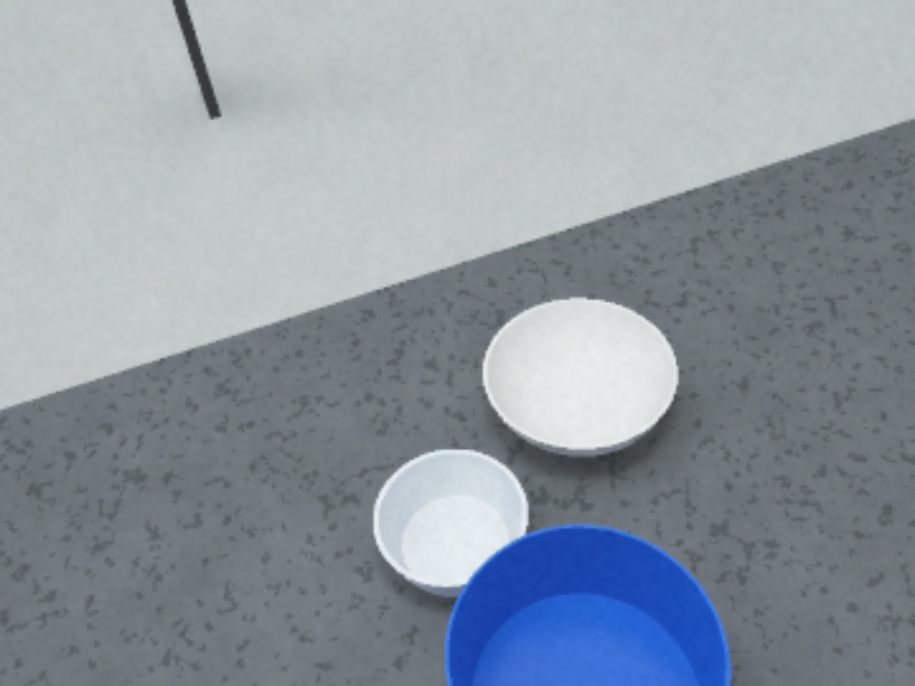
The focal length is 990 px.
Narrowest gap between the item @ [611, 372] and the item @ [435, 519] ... 0.03 meters
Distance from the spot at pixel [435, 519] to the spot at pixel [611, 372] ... 0.20 meters
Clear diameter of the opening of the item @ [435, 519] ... 0.11 meters
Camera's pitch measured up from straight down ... 42 degrees
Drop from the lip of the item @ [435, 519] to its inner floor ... 0.04 meters
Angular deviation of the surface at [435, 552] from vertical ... 90 degrees
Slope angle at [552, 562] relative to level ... 84 degrees
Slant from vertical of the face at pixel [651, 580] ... 5 degrees
